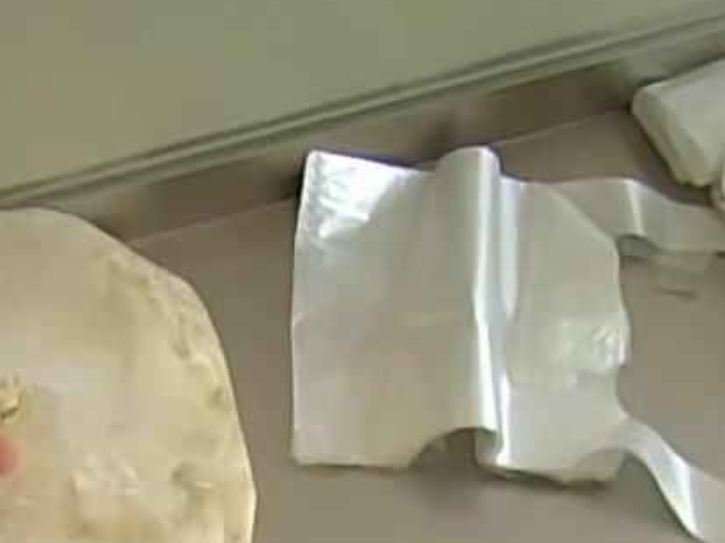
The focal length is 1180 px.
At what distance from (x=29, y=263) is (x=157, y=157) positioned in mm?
126

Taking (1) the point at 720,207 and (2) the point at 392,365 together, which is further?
(1) the point at 720,207

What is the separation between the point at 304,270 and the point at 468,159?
0.408 feet

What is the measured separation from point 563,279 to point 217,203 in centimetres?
22.1

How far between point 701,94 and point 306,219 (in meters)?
0.257

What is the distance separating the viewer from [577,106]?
2.642 feet

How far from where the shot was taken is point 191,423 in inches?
23.51

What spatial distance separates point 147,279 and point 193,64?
27.4 centimetres

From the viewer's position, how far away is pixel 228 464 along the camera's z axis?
59.6cm

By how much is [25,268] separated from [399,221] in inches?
9.24

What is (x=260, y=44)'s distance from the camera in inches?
33.59

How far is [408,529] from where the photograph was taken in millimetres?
669

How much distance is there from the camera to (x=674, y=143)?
0.750 metres

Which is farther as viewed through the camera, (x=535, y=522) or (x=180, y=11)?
(x=180, y=11)

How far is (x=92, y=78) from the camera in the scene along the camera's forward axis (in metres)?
0.836

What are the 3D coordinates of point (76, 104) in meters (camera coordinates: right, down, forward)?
(-0.206, -0.121, 0.834)

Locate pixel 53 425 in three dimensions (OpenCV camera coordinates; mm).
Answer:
(-151, 76, 562)

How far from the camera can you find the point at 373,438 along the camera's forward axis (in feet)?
2.073

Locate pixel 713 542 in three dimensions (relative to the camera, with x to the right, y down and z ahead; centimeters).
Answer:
(18.0, 14.0, 63.2)

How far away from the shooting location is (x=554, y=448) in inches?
25.51

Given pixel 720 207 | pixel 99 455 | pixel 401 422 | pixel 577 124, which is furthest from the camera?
pixel 577 124

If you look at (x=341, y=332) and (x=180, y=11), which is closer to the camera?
(x=341, y=332)

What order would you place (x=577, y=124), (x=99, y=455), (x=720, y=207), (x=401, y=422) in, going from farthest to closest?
1. (x=577, y=124)
2. (x=720, y=207)
3. (x=401, y=422)
4. (x=99, y=455)
